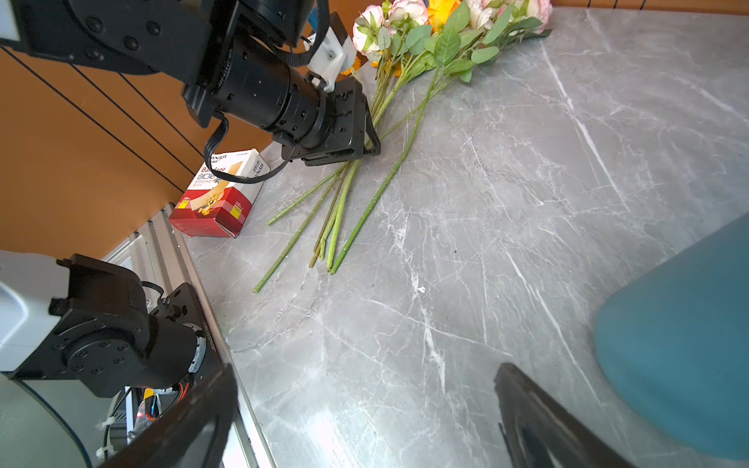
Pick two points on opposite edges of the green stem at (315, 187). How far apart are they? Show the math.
Real size ≈ 14.0 cm
Edge pixels: (267, 224), (345, 166)
Size in pixels = √((345 - 267)² + (224 - 166)²) = 97 px
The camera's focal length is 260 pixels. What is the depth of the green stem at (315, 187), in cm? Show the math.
Depth = focal length · real size / size in pixels = 260 · 14.0 / 97 = 37.5 cm
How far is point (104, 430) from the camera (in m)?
0.300
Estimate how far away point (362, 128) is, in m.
0.270
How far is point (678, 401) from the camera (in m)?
0.141
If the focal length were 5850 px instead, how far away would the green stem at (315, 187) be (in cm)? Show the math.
Depth = focal length · real size / size in pixels = 5850 · 14.0 / 97 = 844.3 cm
